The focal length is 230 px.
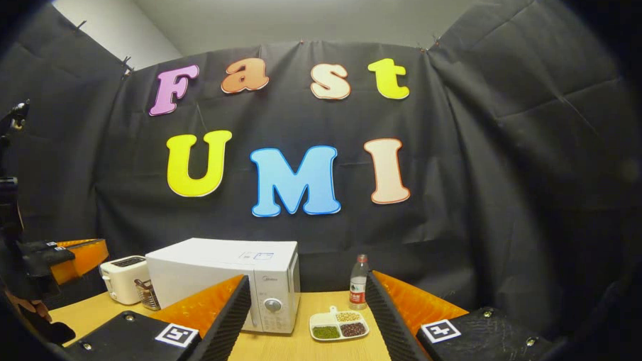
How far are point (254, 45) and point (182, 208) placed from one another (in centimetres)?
100.9

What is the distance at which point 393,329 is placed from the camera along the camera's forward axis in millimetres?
84

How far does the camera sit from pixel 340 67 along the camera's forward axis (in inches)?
38.27

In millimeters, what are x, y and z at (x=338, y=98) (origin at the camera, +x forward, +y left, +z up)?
(941, -82, 407)

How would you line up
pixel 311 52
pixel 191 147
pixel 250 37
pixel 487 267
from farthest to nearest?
pixel 250 37
pixel 311 52
pixel 191 147
pixel 487 267

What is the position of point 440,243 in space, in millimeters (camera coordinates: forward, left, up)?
(812, -498, -291)

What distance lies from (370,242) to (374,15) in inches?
92.71

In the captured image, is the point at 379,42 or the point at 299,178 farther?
the point at 379,42

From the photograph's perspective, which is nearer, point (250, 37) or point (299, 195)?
point (299, 195)

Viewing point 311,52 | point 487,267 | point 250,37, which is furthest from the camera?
point 250,37

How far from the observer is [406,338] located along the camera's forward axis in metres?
0.07

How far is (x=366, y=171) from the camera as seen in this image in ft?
2.93

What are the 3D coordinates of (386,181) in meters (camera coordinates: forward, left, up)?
(0.886, -0.266, -0.006)

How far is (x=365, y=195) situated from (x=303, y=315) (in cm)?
54.6

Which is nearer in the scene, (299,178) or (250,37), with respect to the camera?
(299,178)

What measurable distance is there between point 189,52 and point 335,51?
2266 mm

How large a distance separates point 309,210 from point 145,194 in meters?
0.75

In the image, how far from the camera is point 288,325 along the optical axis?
1.495ft

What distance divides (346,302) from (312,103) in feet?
2.94

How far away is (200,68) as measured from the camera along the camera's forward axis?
3.087 ft

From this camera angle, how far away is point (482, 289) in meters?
0.65

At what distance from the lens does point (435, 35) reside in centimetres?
88.7

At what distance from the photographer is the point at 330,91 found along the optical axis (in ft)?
3.11
